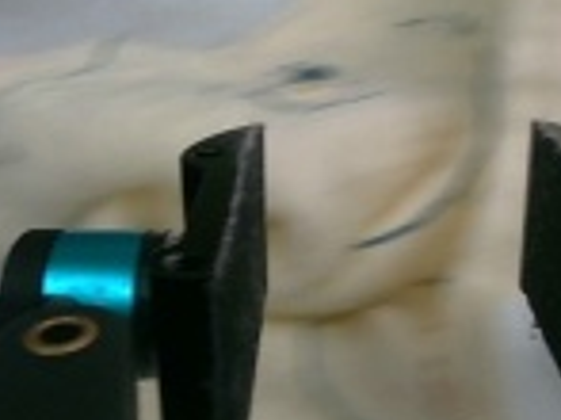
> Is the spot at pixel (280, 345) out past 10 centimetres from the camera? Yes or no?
yes
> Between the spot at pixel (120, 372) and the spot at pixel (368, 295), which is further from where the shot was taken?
the spot at pixel (368, 295)
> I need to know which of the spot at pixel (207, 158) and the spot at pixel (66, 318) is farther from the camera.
the spot at pixel (207, 158)
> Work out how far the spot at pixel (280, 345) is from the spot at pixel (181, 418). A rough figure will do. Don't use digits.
nine centimetres
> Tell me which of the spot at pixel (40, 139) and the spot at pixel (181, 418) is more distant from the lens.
the spot at pixel (40, 139)
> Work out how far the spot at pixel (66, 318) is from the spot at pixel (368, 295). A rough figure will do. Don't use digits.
ten centimetres
